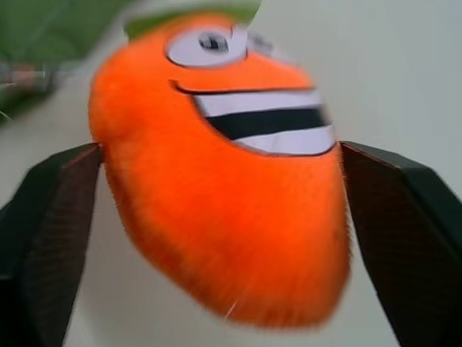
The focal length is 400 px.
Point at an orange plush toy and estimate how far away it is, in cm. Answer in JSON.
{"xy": [221, 181], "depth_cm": 8.4}
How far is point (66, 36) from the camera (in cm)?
19.2
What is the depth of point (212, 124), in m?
0.09
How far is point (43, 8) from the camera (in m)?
0.20
